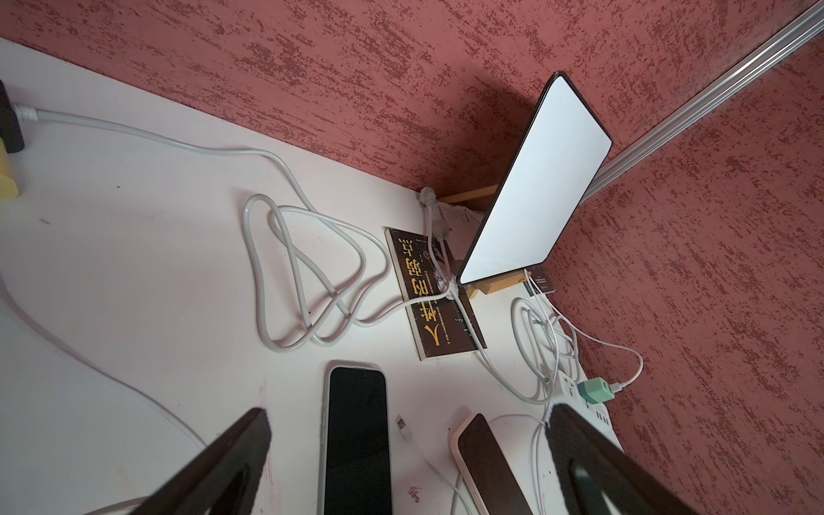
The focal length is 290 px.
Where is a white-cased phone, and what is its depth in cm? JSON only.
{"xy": [357, 437], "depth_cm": 29.1}
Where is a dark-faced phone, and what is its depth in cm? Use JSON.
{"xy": [486, 468], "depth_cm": 36.1}
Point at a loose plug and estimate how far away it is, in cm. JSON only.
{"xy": [402, 422], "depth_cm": 33.6}
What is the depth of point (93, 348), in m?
0.217
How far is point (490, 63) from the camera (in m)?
0.441
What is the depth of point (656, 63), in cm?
52.1
